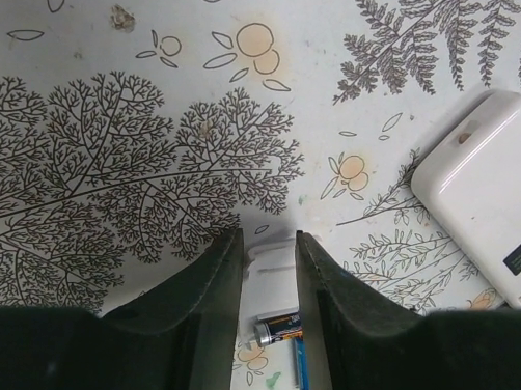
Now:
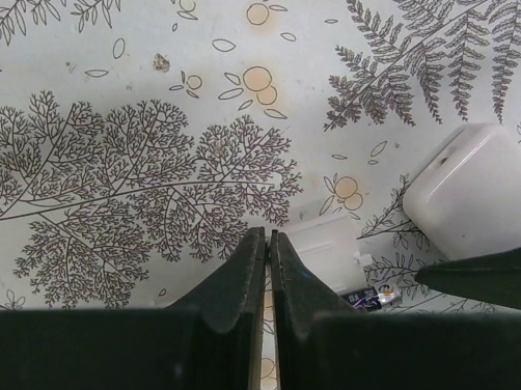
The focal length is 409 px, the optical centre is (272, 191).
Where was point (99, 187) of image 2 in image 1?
[49, 188]
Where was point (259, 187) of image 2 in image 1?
[254, 173]
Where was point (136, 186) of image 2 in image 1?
[99, 183]
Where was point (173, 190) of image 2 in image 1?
[149, 185]
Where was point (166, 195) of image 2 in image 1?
[139, 191]
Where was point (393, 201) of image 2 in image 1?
[400, 178]
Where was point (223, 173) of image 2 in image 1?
[211, 161]
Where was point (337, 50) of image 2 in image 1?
[358, 0]
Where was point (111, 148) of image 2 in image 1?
[60, 139]
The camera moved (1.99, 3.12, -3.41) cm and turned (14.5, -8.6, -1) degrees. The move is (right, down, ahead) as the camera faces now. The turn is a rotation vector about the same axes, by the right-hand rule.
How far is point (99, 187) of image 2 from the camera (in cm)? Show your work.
Match in image 1: (49, 188)
Lens distortion: small
Without the rotation = (49, 188) rotated by (-14.5, 8.6, 1) degrees = (118, 287)
Disparity in y = 287 − 187 = 100 px
Pixels from centre = 287 − 191 = 96 px
Depth = (focal length × move down − pixels from centre × move ahead) ÷ disparity = (409 × 3.12 − 96 × (-3.41)) ÷ 100 = (1276.08 − (-327.36)) ÷ 100 = 1603.44 ÷ 100 = 16.0 cm
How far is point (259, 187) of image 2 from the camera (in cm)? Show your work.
Match in image 1: (254, 173)
Lens distortion: small
Without the rotation = (254, 173) rotated by (-14.5, 8.6, 1) degrees = (316, 278)
Disparity in y = 278 − 187 = 91 px
Pixels from centre = 278 − 191 = 87 px
Depth = (focal length × move down − pixels from centre × move ahead) ÷ disparity = (409 × 3.12 − 87 × (-3.41)) ÷ 91 = (1276.08 − (-296.67)) ÷ 91 = 1572.75 ÷ 91 = 17.3 cm
